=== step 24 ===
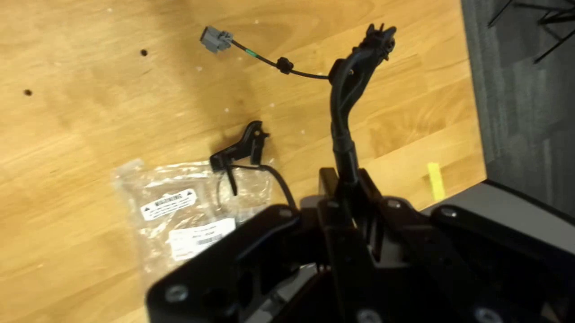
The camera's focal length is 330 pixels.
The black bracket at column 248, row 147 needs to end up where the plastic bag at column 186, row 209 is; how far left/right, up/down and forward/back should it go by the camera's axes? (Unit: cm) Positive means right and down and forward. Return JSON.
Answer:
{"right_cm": -10.1, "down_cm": 10.0, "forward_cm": 0.8}
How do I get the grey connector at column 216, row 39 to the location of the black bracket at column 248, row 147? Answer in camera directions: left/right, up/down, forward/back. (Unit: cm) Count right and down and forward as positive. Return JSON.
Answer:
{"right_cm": 4.0, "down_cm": 15.3, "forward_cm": 5.1}
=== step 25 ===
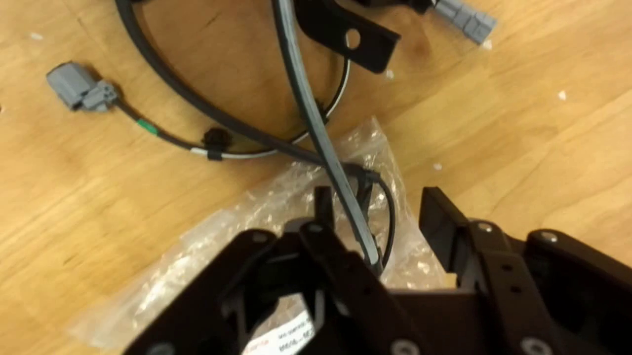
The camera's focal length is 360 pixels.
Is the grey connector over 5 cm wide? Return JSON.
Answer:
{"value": false}
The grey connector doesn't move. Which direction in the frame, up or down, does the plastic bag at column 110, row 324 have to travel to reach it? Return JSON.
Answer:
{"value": "up"}
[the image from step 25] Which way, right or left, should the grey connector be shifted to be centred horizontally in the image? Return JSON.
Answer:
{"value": "right"}
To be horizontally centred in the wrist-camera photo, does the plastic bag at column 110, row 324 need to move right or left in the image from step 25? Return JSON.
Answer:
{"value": "right"}
